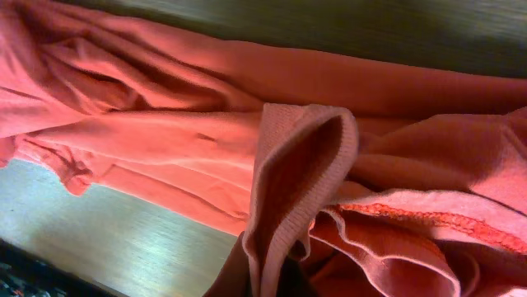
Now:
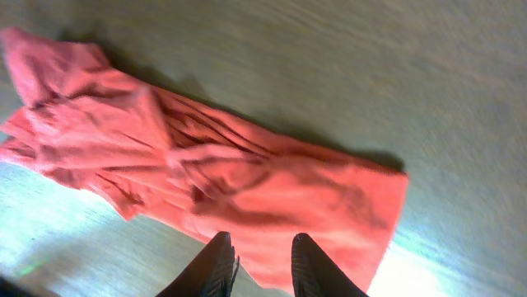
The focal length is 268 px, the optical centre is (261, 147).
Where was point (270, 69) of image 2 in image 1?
out of view
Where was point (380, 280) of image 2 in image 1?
hidden
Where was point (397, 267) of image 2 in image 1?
hidden
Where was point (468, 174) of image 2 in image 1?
out of view
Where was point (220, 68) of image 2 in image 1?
out of view
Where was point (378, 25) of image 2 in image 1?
out of view
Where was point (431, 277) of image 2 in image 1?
hidden
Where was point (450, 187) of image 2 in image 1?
out of view
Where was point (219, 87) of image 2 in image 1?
out of view
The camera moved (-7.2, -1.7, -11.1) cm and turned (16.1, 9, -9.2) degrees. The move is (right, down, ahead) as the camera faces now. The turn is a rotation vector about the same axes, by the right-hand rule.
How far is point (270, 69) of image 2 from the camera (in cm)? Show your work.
Same point in image 1: out of view, so can't triangulate
Estimated depth ≈ 26.8 cm
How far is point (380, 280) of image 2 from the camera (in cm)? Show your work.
Same point in image 1: hidden, so can't triangulate
Estimated depth ≈ 27.8 cm
